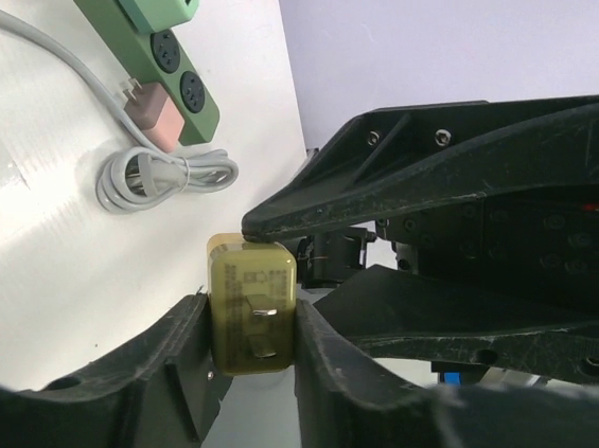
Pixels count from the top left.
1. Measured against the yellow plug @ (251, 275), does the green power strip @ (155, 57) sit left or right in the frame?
Left
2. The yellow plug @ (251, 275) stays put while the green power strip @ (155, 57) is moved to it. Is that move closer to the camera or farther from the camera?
Closer
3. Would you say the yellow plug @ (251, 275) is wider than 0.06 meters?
No
